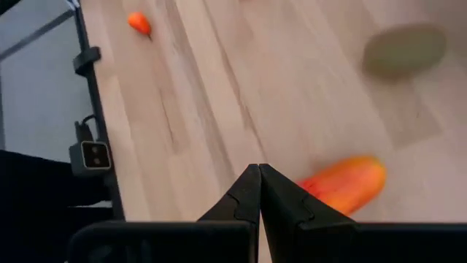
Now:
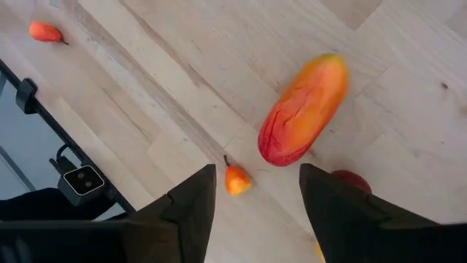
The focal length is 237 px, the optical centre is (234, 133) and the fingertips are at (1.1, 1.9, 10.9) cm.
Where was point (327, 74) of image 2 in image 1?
[367, 175]
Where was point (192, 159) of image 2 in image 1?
[207, 189]
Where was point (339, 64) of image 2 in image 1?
[380, 172]
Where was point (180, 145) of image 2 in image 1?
[202, 169]
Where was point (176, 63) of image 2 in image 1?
[236, 100]
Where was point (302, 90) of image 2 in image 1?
[342, 177]
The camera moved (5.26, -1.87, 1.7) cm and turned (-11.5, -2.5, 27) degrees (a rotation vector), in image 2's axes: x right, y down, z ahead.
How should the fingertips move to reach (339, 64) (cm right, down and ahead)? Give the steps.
In image 1: (380, 172)
Lens distortion: small
Without the rotation = (380, 172) rotated by (11.5, 2.5, -27) degrees = (388, 50)
Parallax in x = 388 − 339 = 49 px
Pixels from centre = 388 − 234 = 154 px
Depth = (focal length × move right − pixels from centre × move ahead) ÷ parallax = (237 × 5.26 − 154 × 1.7) ÷ 49 = (1246.62 − 261.8) ÷ 49 = 984.82 ÷ 49 = 20.1 cm
Right of the camera = (x − centre x) × depth ÷ focal length = (339 − 234) × 20.1 ÷ 237 = 8.9 cm
Down from the camera = (y − centre y) × depth ÷ focal length = (64 − 133) × 20.1 ÷ 237 = -5.9 cm
Offset = (right, down, depth) − fingertips = (8.9, -5.9, 20.1) − (1.1, 1.9, 10.9) = (7.8, -7.8, 9.2) cm
Would closing now pinch that exact spot? no
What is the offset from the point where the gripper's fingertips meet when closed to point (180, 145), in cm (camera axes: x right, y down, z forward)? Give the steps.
In image 1: (202, 169)
Lens distortion: small
Without the rotation = (202, 169) rotated by (11.5, 2.5, -27) degrees = (221, 131)
Parallax in x = 221 − 180 = 41 px
Pixels from centre = 221 − 234 = -13 px
Depth = (focal length × move right − pixels from centre × move ahead) ÷ parallax = (237 × 5.26 − (-13) × 1.7) ÷ 41 = (1246.62 − (-22.1)) ÷ 41 = 1268.72 ÷ 41 = 30.9 cm
Right of the camera = (x − centre x) × depth ÷ focal length = (180 − 234) × 30.9 ÷ 237 = -7.0 cm
Down from the camera = (y − centre y) × depth ÷ focal length = (145 − 133) × 30.9 ÷ 237 = 1.6 cm
Offset = (right, down, depth) − fingertips = (-7.0, 1.6, 30.9) − (1.1, 1.9, 10.9) = (-8.1, -0.3, 20.0) cm
Would closing now pinch that exact spot? no
